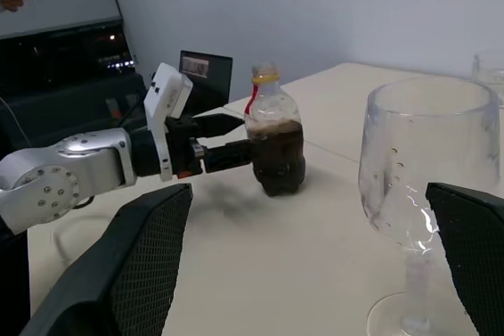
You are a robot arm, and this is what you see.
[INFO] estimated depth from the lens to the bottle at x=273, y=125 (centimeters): 37.7
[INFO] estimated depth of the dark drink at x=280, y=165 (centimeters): 39.6
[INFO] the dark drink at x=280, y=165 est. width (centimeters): 5.7
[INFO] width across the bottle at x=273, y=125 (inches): 2.4
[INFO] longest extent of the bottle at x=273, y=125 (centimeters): 14.7
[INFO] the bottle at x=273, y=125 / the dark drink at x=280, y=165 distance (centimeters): 4.7
